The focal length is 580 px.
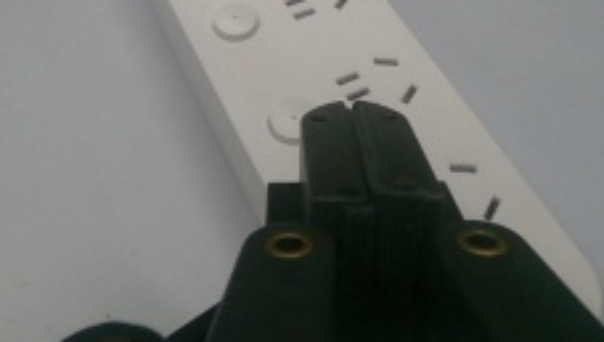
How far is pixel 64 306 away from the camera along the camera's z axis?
173 mm

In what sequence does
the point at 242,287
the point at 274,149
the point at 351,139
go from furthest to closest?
the point at 274,149, the point at 351,139, the point at 242,287

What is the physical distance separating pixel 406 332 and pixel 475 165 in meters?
0.094

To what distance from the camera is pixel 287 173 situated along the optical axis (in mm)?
161

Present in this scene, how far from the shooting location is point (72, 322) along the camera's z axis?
0.171 meters

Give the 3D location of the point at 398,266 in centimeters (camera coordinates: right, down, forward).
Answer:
(1.3, 1.3, 7.9)

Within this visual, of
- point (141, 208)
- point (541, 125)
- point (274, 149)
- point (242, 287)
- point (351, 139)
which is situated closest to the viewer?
point (242, 287)

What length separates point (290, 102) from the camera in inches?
6.72

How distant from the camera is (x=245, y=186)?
0.600ft

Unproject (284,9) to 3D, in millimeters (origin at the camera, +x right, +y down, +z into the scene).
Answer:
(-6, -54, 187)

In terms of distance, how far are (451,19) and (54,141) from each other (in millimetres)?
159

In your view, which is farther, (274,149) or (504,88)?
(504,88)

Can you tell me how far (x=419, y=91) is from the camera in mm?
176

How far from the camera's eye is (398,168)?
0.084 metres

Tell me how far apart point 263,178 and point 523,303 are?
4.07 inches

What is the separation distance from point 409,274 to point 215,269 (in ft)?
0.360

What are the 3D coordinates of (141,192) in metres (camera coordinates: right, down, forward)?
(-0.053, 0.007, 0.190)

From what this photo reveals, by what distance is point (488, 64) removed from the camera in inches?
8.79

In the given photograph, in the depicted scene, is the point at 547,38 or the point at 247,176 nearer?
the point at 247,176

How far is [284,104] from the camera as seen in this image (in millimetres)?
170

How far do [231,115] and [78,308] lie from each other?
7.3 cm

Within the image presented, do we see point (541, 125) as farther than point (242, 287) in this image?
Yes
